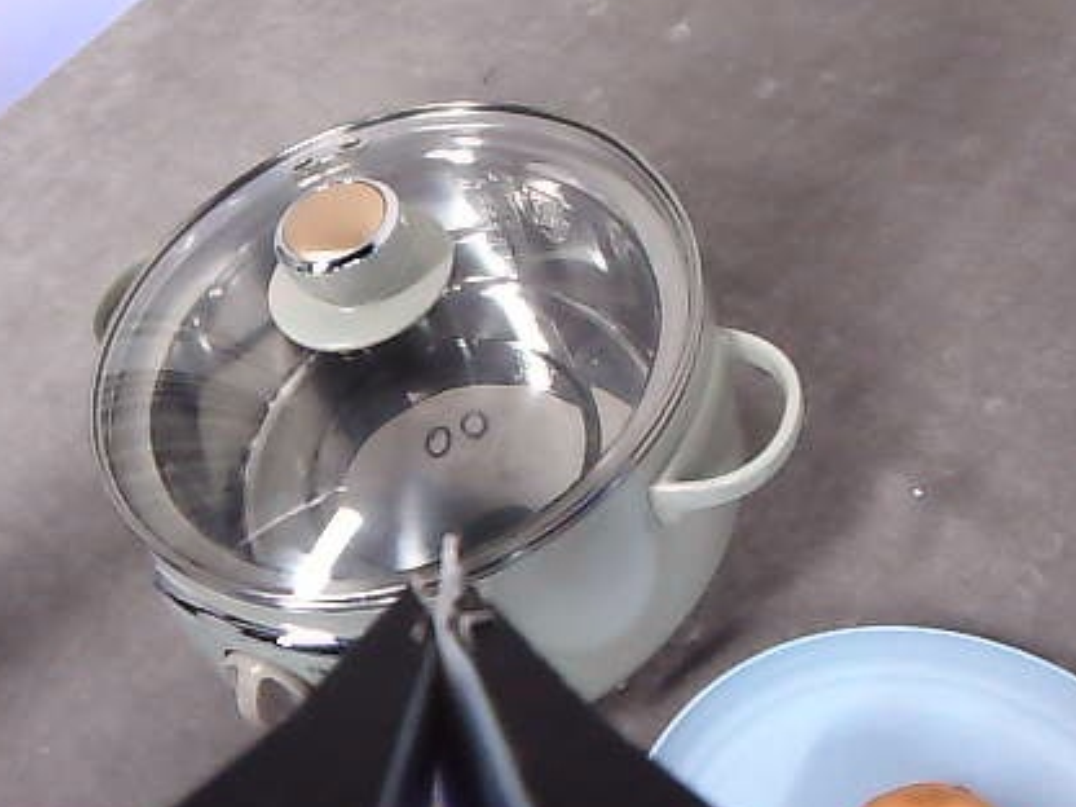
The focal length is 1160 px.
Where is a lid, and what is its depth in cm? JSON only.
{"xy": [528, 270], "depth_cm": 50.9}
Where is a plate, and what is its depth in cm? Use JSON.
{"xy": [826, 722], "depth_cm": 43.4}
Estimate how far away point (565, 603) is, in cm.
40.0
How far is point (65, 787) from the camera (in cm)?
51.8
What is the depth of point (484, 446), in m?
0.540
